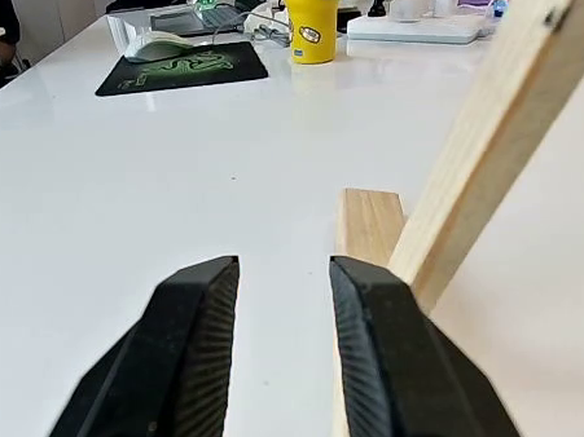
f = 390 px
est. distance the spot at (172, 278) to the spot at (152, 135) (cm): 35.9
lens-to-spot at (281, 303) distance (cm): 19.2
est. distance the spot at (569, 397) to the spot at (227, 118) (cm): 37.8
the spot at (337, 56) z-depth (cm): 65.4
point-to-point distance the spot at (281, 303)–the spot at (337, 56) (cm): 55.9
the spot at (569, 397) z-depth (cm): 14.1
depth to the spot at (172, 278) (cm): 7.7
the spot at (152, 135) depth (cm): 40.1
